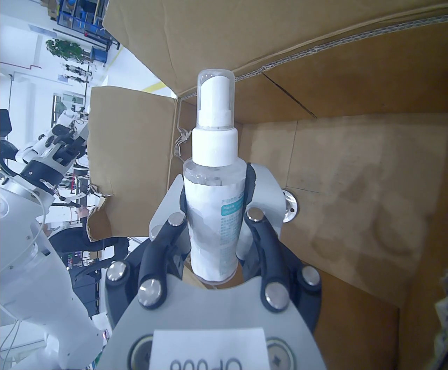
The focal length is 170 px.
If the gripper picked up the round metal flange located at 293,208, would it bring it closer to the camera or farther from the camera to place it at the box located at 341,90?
closer

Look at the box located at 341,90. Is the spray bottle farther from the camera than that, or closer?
closer

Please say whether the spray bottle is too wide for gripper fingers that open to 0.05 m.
no

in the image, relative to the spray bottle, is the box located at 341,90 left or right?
right

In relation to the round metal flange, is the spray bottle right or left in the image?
left

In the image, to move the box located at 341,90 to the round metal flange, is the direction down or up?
down

